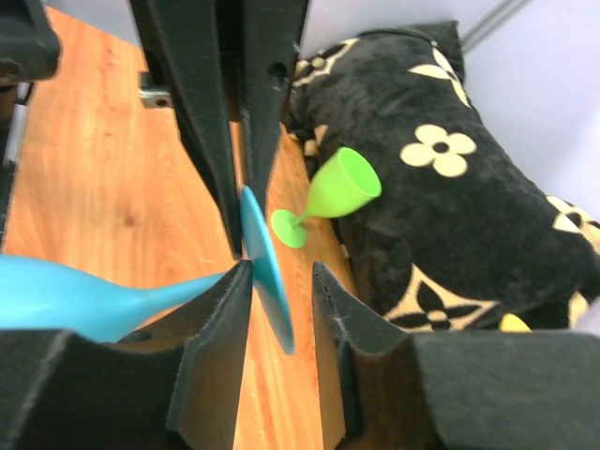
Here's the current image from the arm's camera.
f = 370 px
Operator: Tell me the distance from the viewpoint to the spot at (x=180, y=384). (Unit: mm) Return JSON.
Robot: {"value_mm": 57}
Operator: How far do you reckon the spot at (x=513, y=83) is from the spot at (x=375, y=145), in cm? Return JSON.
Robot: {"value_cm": 37.5}
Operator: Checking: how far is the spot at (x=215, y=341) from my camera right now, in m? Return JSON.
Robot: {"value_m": 0.080}
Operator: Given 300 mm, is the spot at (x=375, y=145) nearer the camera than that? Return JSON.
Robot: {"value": false}
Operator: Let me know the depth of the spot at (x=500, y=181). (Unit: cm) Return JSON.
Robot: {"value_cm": 54.1}
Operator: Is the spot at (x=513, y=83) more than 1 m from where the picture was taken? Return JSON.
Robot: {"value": false}
